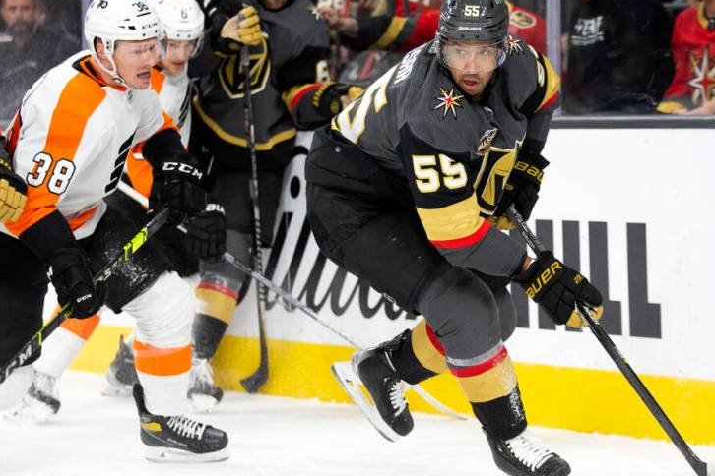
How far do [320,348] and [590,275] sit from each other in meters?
1.74

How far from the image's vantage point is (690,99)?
8.20 metres

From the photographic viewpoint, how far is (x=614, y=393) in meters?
8.45

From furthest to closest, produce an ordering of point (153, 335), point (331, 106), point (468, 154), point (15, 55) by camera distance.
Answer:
1. point (15, 55)
2. point (331, 106)
3. point (153, 335)
4. point (468, 154)

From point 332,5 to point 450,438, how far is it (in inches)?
80.4

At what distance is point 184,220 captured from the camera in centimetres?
820

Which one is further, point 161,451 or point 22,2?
point 22,2

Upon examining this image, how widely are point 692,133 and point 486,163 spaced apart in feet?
3.45

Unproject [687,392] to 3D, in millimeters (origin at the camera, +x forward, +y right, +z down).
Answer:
(8132, 896, 421)

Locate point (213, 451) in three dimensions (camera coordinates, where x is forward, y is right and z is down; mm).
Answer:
(8227, -397, 589)

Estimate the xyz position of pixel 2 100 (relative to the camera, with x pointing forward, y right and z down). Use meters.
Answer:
(12.09, -1.44, -0.56)

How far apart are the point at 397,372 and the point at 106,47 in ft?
3.71

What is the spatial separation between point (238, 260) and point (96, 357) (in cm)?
182

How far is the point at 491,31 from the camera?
6593 millimetres

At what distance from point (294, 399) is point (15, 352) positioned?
2.39m

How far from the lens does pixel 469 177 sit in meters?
6.65

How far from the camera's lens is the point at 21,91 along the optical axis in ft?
39.0

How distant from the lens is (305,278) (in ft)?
33.0

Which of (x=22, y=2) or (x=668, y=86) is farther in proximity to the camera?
(x=22, y=2)

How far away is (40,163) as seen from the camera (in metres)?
7.45

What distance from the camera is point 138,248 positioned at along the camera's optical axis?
7898 mm

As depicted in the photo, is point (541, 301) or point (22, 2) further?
point (22, 2)

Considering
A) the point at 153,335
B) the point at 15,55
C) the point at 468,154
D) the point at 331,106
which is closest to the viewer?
the point at 468,154
